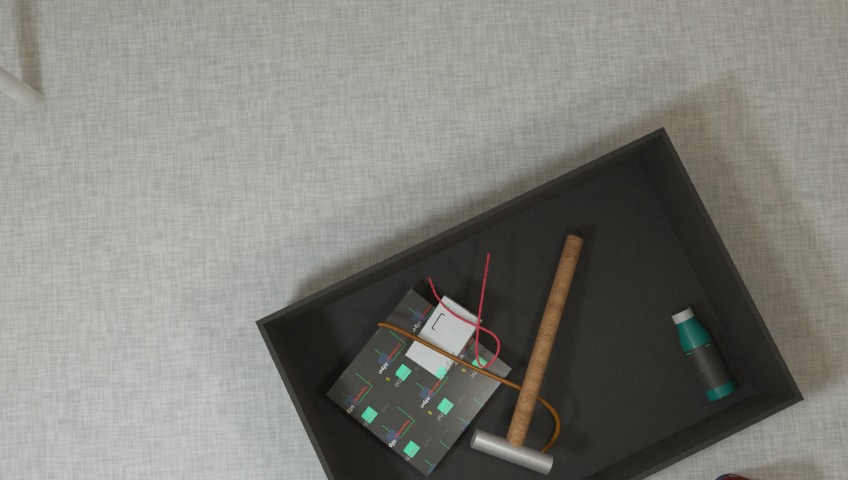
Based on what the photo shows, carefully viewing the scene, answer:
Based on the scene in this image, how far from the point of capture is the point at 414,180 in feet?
5.19

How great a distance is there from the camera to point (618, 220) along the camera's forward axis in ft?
5.16

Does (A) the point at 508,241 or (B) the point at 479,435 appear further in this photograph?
(A) the point at 508,241

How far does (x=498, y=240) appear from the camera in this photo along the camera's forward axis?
5.150ft

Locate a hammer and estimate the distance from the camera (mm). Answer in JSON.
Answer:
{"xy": [534, 374], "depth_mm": 1458}

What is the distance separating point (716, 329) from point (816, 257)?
185 millimetres

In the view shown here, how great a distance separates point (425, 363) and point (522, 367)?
15.7 cm

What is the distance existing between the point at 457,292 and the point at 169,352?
0.43 meters

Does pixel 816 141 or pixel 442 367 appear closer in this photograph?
pixel 442 367

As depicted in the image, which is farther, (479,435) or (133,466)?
(133,466)

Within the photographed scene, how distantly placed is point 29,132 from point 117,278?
0.26 metres

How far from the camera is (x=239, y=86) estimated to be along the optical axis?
1.60 m

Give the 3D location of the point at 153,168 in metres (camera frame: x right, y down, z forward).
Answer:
(-0.404, -0.107, 1.585)

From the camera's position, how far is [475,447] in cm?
142.3

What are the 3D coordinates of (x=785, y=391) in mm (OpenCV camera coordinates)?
(480, 201, 1411)

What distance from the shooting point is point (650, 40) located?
160.8 cm

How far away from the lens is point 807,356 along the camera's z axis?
5.096 ft

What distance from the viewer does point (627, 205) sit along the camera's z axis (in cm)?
157.6
